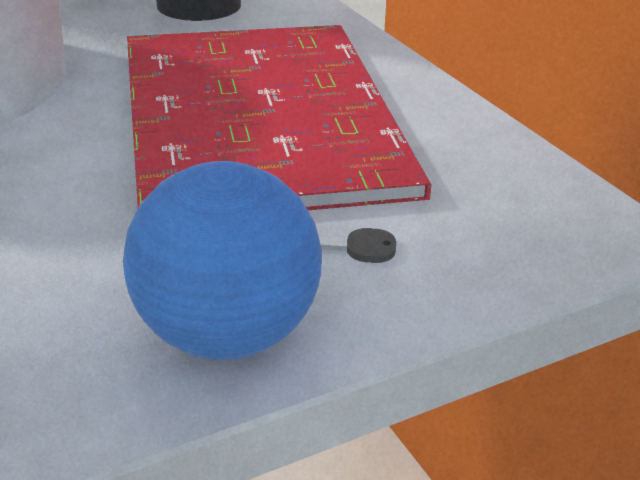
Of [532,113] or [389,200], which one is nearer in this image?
[389,200]

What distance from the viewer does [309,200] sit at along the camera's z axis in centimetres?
43.5

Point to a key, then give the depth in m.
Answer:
(364, 245), 0.407 m

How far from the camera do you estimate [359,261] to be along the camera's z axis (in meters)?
0.403

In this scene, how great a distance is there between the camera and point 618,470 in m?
1.025

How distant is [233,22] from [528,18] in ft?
1.472

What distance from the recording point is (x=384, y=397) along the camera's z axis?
349 millimetres

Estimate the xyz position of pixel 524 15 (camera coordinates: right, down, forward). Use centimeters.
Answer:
(21.7, -23.9, 97.3)

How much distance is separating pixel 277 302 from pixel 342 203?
13.5 centimetres

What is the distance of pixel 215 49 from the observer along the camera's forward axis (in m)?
0.566

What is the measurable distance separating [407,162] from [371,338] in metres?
0.125

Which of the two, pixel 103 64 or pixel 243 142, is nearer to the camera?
pixel 243 142

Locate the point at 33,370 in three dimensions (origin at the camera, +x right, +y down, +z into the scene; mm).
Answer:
(-107, 49, 341)

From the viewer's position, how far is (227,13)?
0.636 m

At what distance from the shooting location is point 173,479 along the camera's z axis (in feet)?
1.040

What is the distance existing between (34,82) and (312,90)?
0.509 ft

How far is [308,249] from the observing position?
1.056 ft

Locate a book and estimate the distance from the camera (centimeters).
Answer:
(269, 114), 49.6 centimeters
